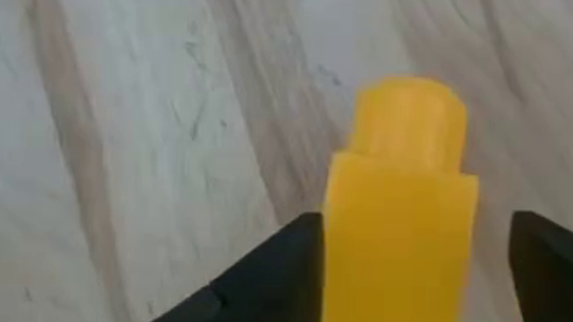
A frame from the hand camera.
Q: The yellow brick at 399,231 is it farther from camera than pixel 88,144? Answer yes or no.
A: No.
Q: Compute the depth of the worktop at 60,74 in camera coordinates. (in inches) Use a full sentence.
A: The estimated depth of the worktop at 60,74 from the camera is 6.2 in.
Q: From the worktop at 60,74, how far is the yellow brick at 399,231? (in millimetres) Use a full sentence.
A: The distance from the worktop at 60,74 to the yellow brick at 399,231 is 102 mm.
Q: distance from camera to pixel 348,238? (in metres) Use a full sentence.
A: Pixel 348,238 lies at roughly 0.107 m from the camera.
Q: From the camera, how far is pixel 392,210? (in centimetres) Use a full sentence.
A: Along the camera's viewing axis, pixel 392,210 is 10.6 cm out.
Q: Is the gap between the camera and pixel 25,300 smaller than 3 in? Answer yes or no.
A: No.
